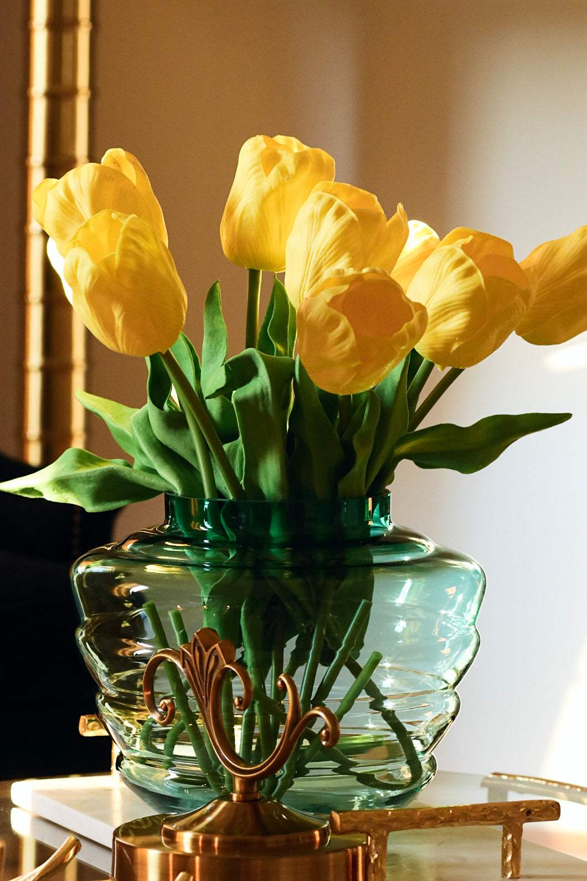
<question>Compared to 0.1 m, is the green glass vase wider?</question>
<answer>Yes</answer>
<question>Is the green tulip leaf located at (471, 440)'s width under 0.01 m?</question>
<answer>No</answer>
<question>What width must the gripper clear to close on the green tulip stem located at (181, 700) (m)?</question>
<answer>The estimated width of the green tulip stem located at (181, 700) is 0.005 m.</answer>
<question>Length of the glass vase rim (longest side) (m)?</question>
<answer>Lengthwise, the glass vase rim comes in at around 0.105 m.</answer>
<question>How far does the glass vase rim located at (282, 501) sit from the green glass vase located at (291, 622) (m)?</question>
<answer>The green glass vase located at (291, 622) and the glass vase rim located at (282, 501) sit about 0.056 m from each other.</answer>
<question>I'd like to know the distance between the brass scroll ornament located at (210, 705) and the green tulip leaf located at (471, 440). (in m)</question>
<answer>The green tulip leaf located at (471, 440) lies at a distance from the brass scroll ornament located at (210, 705) of about 0.194 m.</answer>
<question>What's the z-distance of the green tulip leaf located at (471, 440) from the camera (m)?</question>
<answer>Looking through the camera, the green tulip leaf located at (471, 440) is about 0.816 m away.</answer>
